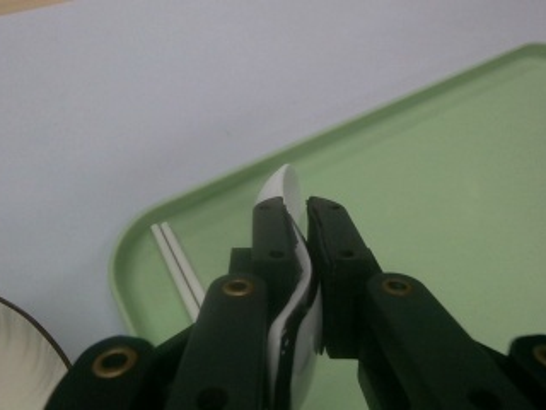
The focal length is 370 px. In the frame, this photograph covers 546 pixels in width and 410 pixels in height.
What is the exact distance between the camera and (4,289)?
0.167 meters

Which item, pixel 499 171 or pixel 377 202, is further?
pixel 499 171

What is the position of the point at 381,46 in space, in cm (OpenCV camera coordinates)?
(8.8, -12.9, 30.4)

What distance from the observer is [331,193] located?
0.700ft

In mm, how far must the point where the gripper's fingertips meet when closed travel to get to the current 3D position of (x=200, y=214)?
93

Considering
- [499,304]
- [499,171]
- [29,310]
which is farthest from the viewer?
[499,171]

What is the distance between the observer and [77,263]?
6.96 inches

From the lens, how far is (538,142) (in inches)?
10.14

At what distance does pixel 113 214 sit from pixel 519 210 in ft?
0.764

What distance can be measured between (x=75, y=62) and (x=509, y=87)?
32.2 cm

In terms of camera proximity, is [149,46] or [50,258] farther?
[149,46]

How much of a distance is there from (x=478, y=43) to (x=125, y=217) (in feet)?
1.050

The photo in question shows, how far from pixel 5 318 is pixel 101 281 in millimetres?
43

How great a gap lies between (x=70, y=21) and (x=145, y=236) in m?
0.207

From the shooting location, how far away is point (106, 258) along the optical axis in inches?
7.10

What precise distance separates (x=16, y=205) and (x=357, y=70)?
24.3cm

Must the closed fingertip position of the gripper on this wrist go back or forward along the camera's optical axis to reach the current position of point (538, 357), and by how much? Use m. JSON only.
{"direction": "back", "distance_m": 0.060}

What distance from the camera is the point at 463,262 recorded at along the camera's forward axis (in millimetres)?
199

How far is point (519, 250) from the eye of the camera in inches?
8.19

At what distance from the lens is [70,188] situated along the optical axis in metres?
0.200

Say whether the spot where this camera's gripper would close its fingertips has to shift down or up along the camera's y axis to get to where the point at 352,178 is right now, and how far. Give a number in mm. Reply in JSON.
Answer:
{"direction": "up", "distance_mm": 23}

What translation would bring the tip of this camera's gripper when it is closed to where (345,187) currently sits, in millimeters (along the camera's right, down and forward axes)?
(36, -18, 103)

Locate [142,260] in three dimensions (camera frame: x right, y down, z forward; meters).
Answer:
(-0.064, 0.027, 0.178)

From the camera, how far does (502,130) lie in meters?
0.260

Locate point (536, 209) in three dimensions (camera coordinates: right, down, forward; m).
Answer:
(0.158, 0.003, 0.225)

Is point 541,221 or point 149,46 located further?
point 149,46

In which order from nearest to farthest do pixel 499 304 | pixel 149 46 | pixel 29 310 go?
pixel 29 310 → pixel 499 304 → pixel 149 46
